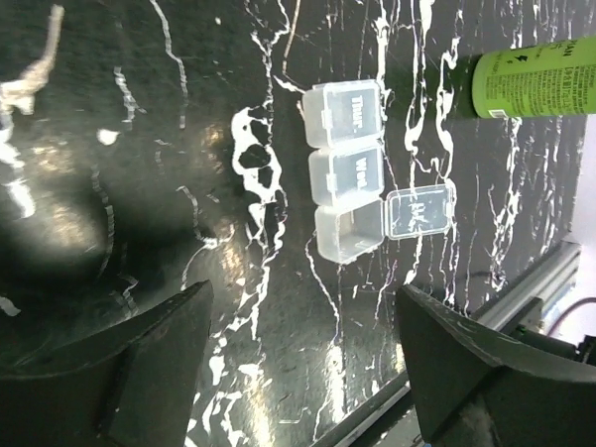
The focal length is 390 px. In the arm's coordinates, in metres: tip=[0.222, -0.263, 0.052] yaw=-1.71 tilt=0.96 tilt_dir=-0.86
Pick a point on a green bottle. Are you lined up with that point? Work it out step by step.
Green bottle: pixel (571, 76)
Spot straight below the gripper: (240, 269)
Error right in the image ~ 0.208 m
Error up in the image ~ 0.106 m
Image right, in the arm's axes = (cos(yaw), sin(yaw)) = (cos(-1.71), sin(-1.71)) = (-0.139, -0.990)
Image up, in the arm's axes = (-sin(yaw), cos(yaw)) = (0.990, -0.139)
Move = error right * image right + error up * image up = 0.208 * (-0.139, -0.990) + 0.106 * (0.990, -0.139) = (0.076, -0.221) m
Goal = tip + move = (0.222, -0.263) + (0.076, -0.221) = (0.298, -0.484) m
Distance to move = sqrt(0.076**2 + (-0.221)**2) = 0.234 m
Lined up (within 0.02 m)? 0.234 >= 0.02, so no
